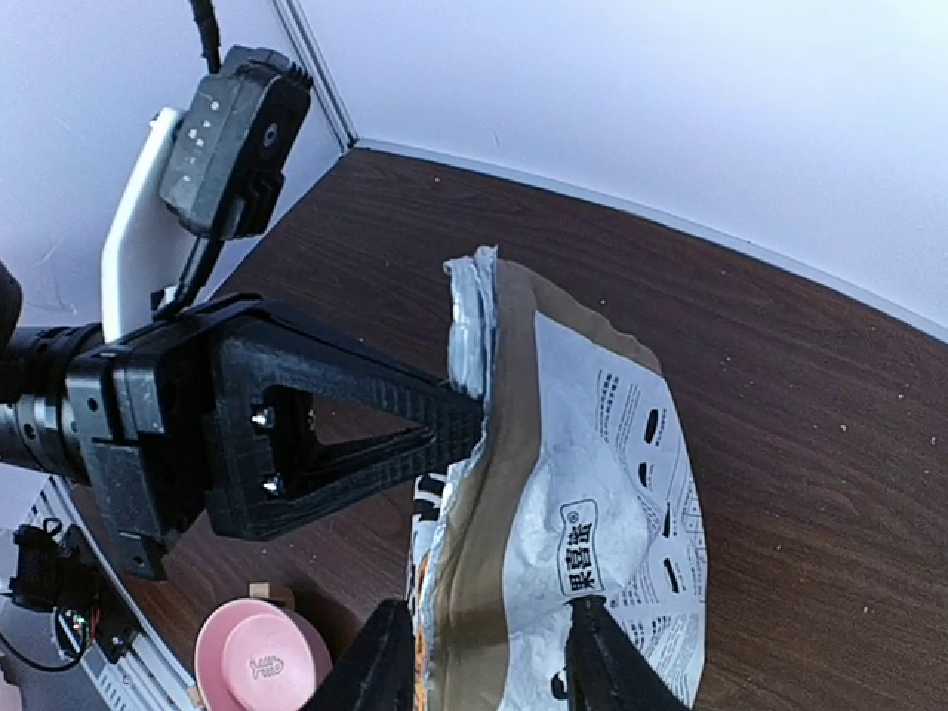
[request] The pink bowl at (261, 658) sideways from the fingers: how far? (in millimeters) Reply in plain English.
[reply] 200 mm to the left.
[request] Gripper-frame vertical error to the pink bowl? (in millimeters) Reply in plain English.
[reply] Shift 312 mm down to line up.
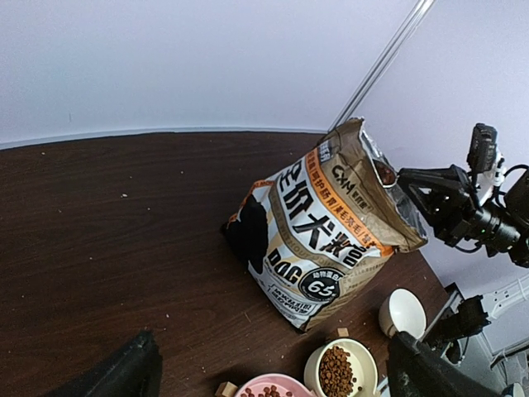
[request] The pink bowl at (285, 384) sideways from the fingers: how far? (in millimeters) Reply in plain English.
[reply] 18 mm to the right.
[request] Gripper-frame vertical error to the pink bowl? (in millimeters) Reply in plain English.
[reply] Shift 290 mm down to line up.
